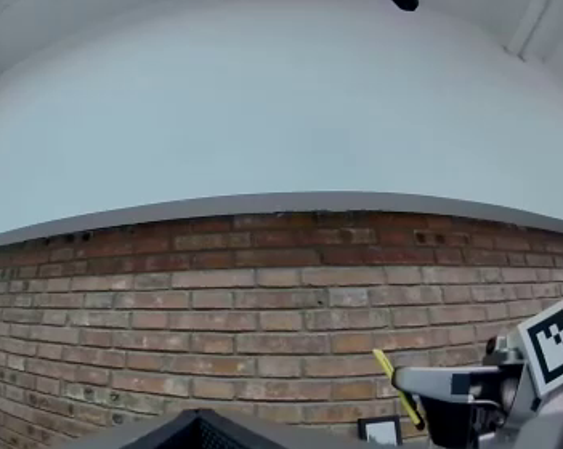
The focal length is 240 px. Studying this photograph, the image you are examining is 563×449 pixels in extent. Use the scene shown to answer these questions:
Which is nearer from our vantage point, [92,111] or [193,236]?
[193,236]

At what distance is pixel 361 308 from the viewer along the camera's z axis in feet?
2.105

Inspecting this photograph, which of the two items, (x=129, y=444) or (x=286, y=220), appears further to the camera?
(x=286, y=220)

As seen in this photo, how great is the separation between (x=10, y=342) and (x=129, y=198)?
0.722 metres

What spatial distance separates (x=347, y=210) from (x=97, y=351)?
2.807 ft

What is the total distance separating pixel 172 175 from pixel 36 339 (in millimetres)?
717

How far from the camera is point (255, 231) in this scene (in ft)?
2.314

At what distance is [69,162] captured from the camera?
2.021 ft

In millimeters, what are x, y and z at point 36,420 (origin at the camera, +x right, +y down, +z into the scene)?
(-728, 601, 323)

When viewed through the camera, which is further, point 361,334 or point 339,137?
point 339,137

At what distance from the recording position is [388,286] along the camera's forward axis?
0.679 m

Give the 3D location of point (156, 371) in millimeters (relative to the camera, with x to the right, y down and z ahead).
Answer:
(-307, 380, 490)

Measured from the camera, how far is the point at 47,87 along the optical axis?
2.840 ft

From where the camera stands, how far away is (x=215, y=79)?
2.663ft

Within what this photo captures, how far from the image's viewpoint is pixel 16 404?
324 mm

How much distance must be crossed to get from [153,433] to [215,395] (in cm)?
55.4

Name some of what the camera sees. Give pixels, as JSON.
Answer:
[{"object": "knife", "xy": [406, 403]}]

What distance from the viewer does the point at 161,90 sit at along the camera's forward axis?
78.1cm
